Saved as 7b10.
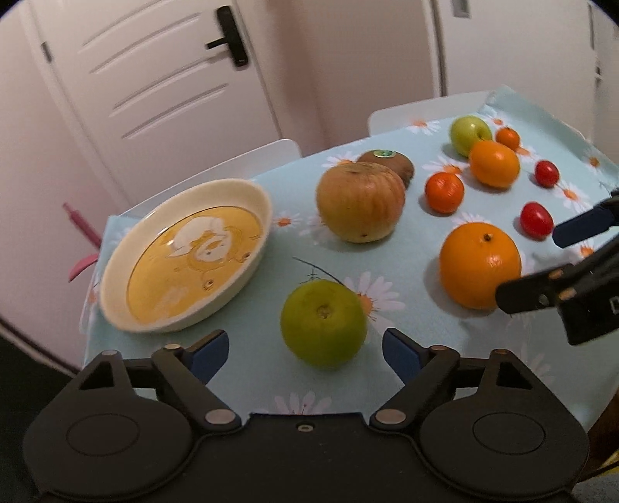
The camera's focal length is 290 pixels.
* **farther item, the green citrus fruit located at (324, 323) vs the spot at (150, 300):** The spot at (150, 300).
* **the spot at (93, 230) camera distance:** 16.9 in.
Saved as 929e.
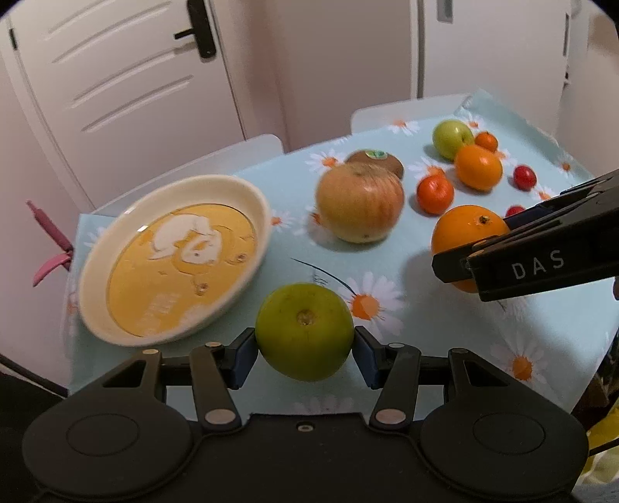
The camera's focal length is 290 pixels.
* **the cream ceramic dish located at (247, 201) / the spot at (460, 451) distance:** 10.4 in.
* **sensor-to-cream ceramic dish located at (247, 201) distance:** 10.7 in.
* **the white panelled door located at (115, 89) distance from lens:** 29.9 in.
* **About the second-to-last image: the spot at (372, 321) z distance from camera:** 7.7 in.
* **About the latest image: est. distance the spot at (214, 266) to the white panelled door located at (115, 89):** 41.9 in.
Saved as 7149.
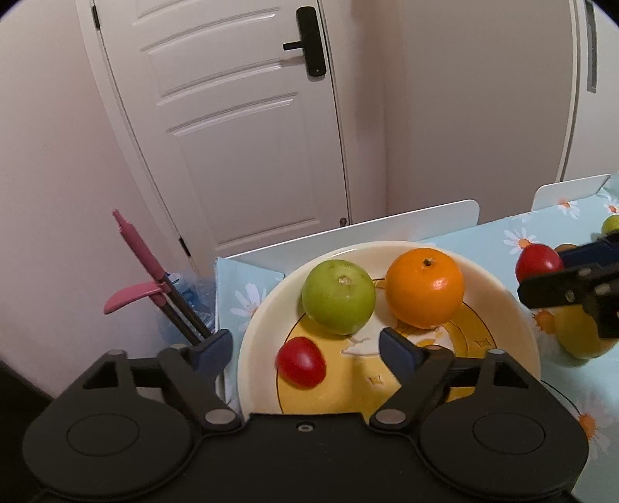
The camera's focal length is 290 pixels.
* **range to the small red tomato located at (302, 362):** 7.0 in.
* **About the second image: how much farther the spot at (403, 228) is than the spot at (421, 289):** 1.7 in.
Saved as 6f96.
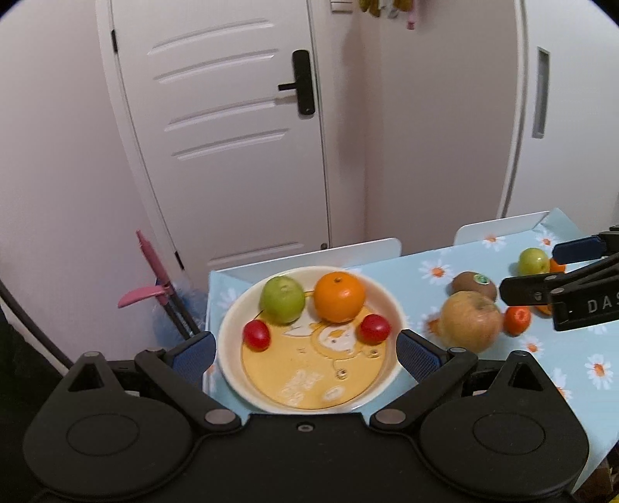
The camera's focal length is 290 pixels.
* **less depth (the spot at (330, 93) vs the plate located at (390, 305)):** The plate located at (390, 305).
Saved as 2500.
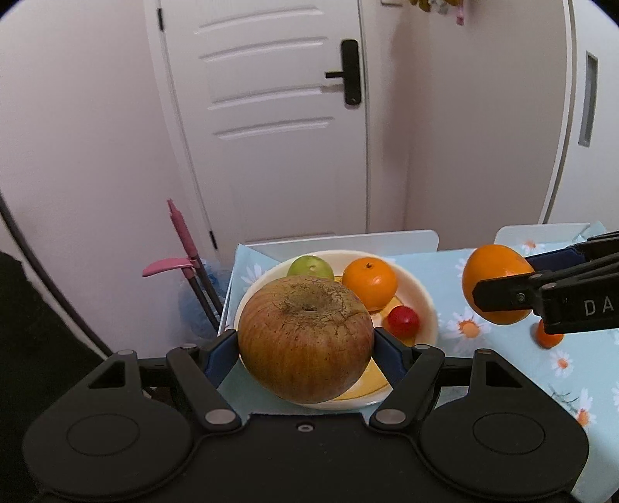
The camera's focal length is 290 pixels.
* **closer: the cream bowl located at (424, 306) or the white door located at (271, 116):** The cream bowl.
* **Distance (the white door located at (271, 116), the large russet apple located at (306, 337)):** 44.6 in.
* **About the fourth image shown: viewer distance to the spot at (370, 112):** 40.5 in.
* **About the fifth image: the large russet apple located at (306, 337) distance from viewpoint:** 4.7 in.
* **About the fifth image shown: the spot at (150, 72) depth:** 32.3 in.
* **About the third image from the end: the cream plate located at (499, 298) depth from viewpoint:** 7.2 in.
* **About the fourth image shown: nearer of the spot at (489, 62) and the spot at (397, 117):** The spot at (489, 62).
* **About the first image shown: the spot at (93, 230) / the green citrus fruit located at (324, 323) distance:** 19.8 in.
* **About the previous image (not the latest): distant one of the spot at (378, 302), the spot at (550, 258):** The spot at (550, 258).
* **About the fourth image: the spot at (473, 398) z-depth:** 2.4 in.
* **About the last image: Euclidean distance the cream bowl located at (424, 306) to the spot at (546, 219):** 17.3 in.
